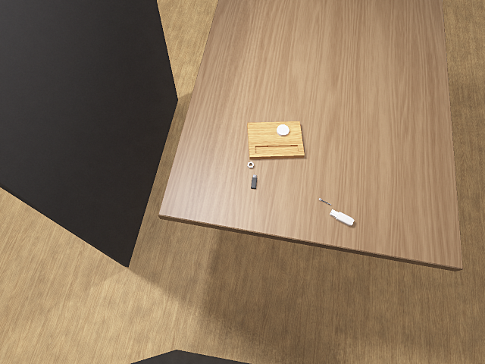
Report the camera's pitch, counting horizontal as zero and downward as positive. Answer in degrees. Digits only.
67
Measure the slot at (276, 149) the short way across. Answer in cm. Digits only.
1.8
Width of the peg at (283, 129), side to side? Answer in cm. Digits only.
2.7
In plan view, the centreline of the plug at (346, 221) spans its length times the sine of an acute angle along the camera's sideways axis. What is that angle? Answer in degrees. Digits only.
66
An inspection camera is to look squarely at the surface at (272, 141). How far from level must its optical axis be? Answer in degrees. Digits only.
88
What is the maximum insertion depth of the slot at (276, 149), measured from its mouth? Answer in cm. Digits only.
0.6
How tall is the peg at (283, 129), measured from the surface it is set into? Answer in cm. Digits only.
0.7
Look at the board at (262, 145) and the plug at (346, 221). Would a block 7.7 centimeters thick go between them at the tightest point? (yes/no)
Yes
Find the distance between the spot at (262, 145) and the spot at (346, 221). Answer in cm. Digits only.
24.3
